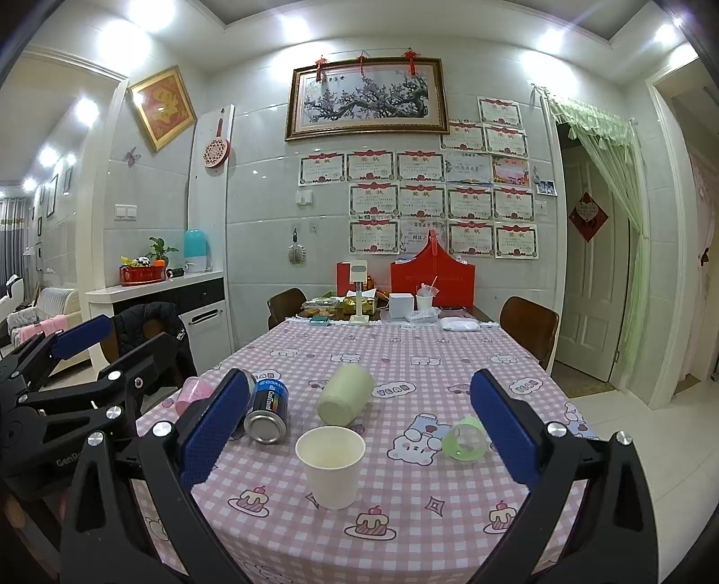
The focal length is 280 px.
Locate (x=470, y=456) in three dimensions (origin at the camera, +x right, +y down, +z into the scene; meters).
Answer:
(0.162, 0.234, 0.326)

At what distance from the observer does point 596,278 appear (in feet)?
5.520

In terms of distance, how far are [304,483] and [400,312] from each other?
88.7 centimetres

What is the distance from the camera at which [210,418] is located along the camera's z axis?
0.079 m

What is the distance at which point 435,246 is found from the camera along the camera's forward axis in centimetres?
125.5

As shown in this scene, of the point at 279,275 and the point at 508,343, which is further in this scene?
the point at 279,275

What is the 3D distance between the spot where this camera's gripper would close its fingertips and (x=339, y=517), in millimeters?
245

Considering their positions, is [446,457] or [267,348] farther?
[267,348]

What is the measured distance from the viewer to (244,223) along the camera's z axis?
5.352 ft

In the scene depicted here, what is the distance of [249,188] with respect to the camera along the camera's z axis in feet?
5.216

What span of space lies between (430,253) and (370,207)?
0.453 m

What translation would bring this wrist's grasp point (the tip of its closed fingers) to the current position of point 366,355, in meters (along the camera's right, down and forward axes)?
(0.021, 0.129, 0.611)

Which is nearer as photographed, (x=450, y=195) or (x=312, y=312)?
(x=312, y=312)

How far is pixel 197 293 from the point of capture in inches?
56.06

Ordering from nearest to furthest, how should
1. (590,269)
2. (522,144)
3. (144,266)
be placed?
1. (144,266)
2. (522,144)
3. (590,269)

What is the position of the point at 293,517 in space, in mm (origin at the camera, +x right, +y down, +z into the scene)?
(-74, 255, 234)

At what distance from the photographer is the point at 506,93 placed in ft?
3.995

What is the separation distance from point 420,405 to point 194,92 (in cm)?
242.2

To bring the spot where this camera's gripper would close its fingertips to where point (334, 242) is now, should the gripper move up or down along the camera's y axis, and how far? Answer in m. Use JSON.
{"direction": "up", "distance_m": 0.328}

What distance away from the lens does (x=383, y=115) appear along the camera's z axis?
4.502ft

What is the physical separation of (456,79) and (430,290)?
1363 millimetres

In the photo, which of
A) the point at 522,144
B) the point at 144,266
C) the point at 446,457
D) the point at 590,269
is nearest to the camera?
the point at 446,457

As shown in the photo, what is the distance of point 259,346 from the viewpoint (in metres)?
0.791

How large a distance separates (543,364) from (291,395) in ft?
2.709

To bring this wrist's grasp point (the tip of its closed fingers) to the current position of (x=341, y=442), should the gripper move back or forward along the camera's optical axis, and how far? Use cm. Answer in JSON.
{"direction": "forward", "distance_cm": 16.2}

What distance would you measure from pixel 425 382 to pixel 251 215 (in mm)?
1491

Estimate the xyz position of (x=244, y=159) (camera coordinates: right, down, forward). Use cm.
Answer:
(-74.6, -88.4, 156.5)
